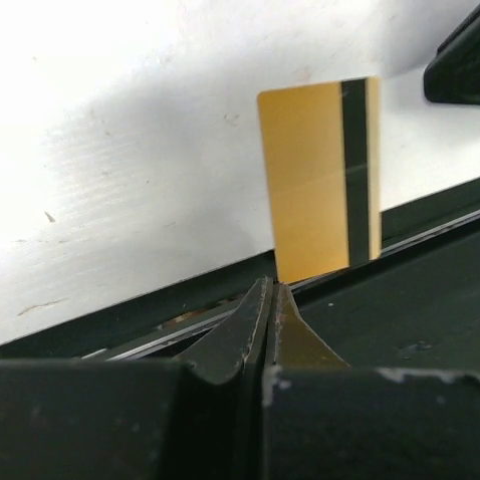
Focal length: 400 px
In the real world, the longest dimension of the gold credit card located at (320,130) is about 84 mm.
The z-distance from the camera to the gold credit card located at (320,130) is 164 mm.
